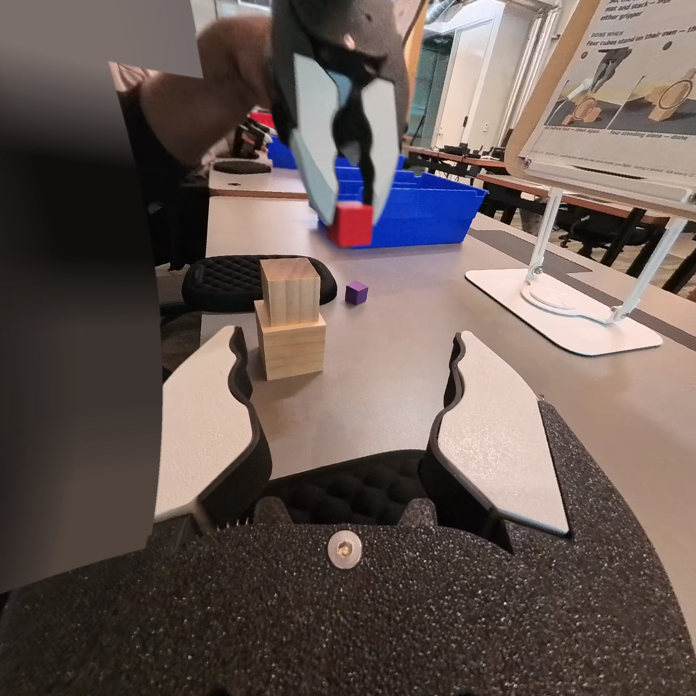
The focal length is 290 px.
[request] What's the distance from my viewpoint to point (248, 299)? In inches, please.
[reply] Its depth is about 12.9 inches.
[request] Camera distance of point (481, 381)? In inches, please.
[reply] It's 3.7 inches away.
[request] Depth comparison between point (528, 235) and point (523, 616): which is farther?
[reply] That's point (528, 235).
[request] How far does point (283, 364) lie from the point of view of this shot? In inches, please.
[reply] Roughly 9.7 inches.
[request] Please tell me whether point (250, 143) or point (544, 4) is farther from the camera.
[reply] That's point (544, 4).
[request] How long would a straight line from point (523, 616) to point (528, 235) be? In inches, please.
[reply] Just about 34.7 inches.
